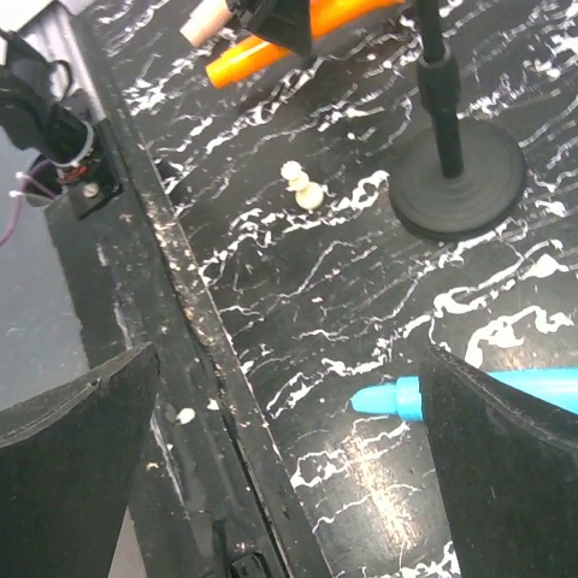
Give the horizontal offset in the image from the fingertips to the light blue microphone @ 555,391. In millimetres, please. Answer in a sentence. Relative to the jaws, the side-to-side position of the light blue microphone @ 555,391 is 169 millimetres right.
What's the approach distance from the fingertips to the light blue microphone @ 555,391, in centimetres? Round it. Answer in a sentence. The light blue microphone @ 555,391 lies ahead of the gripper tips, along the gripper axis, by 6 centimetres.
